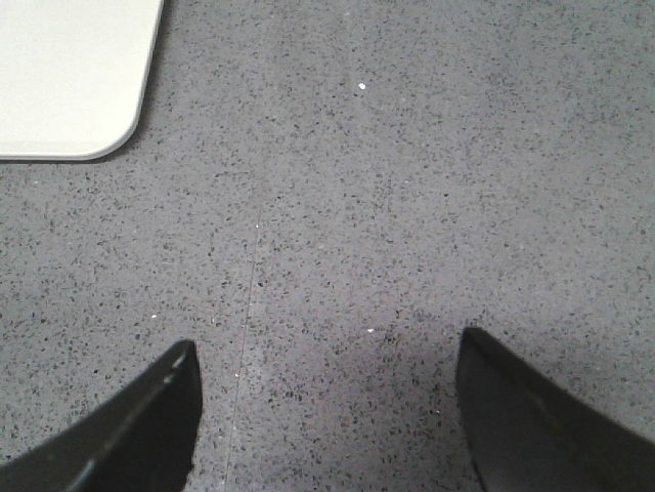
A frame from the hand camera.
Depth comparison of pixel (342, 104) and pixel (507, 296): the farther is pixel (342, 104).
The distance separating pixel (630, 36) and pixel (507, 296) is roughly 229mm.
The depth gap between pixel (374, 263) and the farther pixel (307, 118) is 50mm.
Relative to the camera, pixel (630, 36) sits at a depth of 368mm.
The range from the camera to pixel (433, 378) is 272mm.
